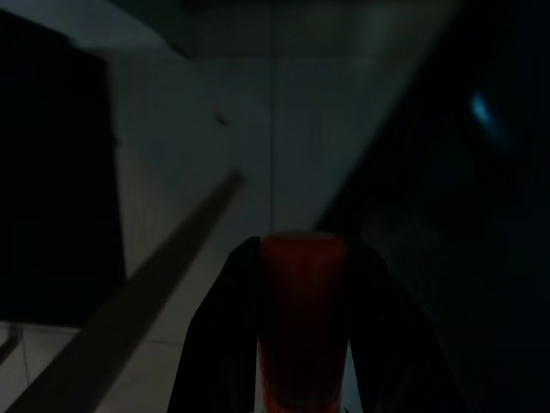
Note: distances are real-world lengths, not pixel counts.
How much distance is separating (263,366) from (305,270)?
0.030m

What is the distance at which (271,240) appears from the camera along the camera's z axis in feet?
0.310

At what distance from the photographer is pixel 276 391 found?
9.4cm

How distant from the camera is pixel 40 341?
83.3 centimetres

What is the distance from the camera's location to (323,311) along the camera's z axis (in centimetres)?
8.8

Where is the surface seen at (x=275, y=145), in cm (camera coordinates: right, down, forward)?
(-0.5, -11.8, 69.3)

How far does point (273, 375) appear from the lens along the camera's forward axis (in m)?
0.091

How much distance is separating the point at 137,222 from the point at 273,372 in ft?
2.402

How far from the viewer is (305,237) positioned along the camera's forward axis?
0.313 feet

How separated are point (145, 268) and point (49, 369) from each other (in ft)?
0.352

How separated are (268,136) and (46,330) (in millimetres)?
700

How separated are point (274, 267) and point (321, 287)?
0.013 meters

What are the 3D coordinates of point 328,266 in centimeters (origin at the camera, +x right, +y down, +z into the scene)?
(1.3, 1.5, 8.8)

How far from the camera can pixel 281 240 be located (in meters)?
0.093

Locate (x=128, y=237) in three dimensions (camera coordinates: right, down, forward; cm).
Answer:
(-32.8, 7.1, 76.6)

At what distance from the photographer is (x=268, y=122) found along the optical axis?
690 mm

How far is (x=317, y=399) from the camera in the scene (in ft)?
0.305
